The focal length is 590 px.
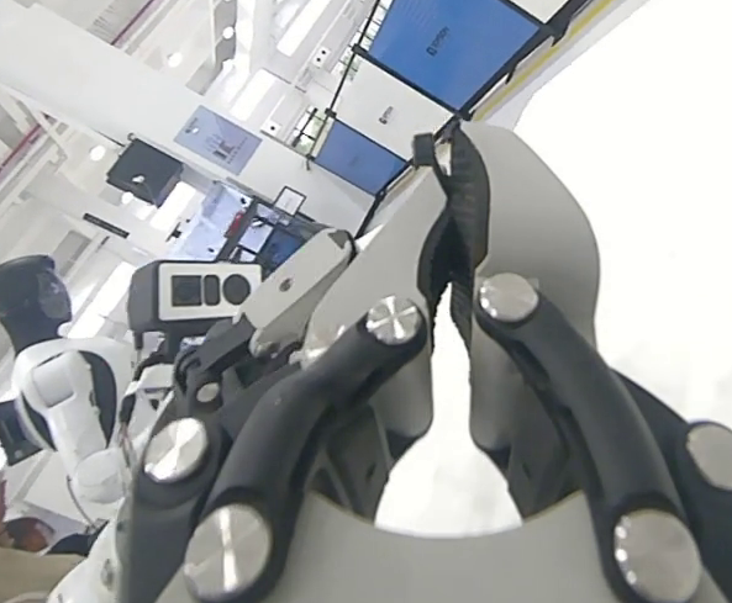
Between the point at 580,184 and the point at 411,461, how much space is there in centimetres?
26.7

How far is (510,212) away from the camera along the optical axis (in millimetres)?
99

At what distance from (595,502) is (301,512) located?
34 mm

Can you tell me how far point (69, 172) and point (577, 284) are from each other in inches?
258.74

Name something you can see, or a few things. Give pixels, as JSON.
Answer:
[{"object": "short black stub", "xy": [426, 154]}]

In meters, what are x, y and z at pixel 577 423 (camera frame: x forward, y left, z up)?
(0.073, -0.028, -0.015)

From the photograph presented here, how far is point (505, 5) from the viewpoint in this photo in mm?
2738

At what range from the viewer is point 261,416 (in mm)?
82

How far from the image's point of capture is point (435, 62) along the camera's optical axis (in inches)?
136.93

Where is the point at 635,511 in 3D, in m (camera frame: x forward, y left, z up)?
(0.064, -0.031, -0.023)

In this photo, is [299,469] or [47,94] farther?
[47,94]

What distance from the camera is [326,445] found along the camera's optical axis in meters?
0.084

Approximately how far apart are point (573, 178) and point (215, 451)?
0.429 metres

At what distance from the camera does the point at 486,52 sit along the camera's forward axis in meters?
3.137

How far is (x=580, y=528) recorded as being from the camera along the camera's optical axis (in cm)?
6.7

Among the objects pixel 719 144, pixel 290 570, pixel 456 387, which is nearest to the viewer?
pixel 290 570

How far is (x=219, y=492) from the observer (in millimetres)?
75
